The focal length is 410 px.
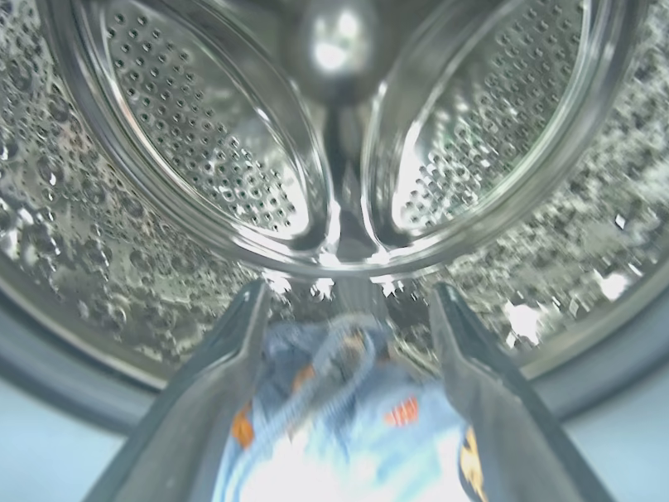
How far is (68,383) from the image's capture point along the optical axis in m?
0.184

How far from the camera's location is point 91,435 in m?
0.174

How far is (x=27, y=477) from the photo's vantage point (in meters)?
0.153

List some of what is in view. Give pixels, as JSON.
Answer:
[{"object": "steel drum", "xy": [331, 84]}]

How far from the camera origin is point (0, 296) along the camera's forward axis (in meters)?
0.181

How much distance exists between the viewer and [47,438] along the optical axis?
0.542ft

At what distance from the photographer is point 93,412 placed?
180 mm

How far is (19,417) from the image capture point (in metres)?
0.165
